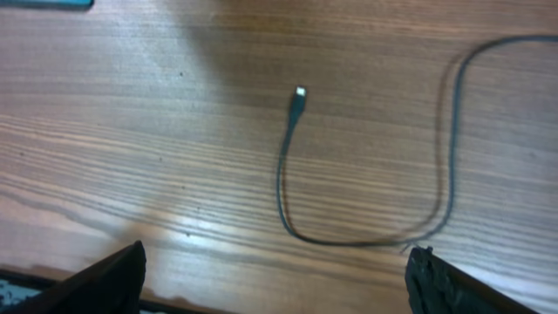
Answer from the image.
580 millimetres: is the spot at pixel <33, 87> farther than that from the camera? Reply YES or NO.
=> NO.
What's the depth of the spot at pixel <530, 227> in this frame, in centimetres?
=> ~27.8 centimetres.
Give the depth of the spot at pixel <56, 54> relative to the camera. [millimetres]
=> ~332 millimetres.
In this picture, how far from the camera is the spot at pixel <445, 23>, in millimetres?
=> ~257 millimetres.
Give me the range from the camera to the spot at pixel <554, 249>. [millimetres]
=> ~278 millimetres.
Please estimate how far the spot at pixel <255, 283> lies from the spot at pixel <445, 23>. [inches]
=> ~13.5 inches.
